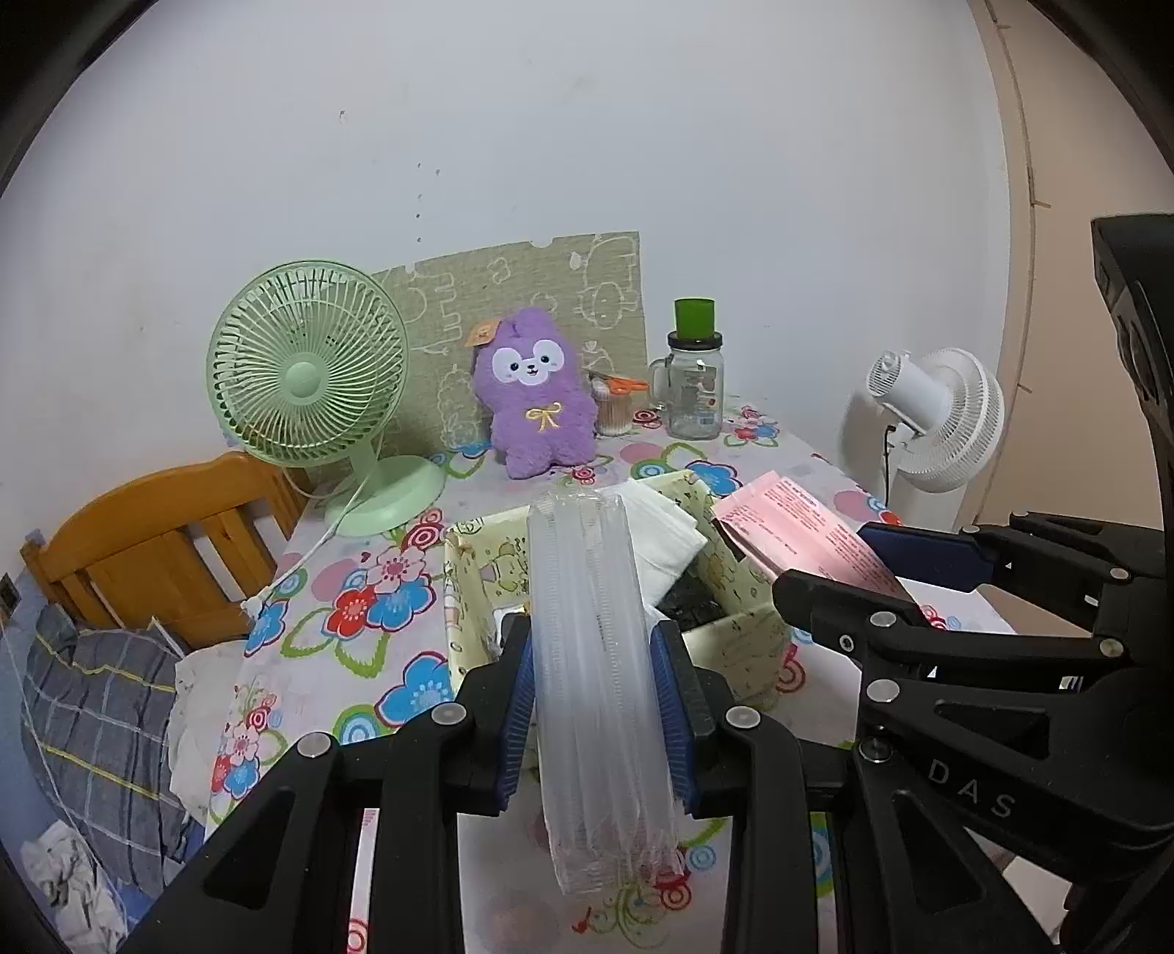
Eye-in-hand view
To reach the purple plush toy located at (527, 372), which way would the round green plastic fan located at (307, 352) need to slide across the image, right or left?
right
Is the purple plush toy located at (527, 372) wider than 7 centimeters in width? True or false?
true
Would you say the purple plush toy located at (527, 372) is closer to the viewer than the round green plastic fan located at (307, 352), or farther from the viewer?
farther
